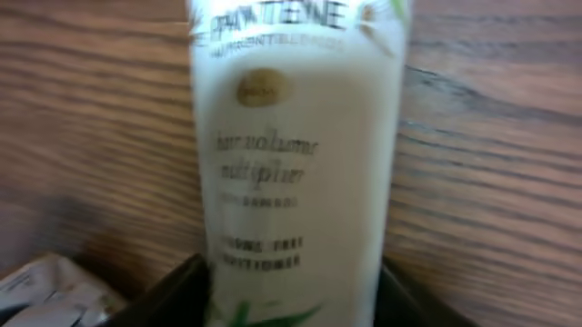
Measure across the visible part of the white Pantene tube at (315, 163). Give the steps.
Real size ≈ 5.5 cm
Opposite edges: (200, 163), (390, 163)
Size in the image = 390 − 200 = 190 px
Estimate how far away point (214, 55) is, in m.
0.07
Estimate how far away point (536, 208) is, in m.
0.09
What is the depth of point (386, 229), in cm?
9.6
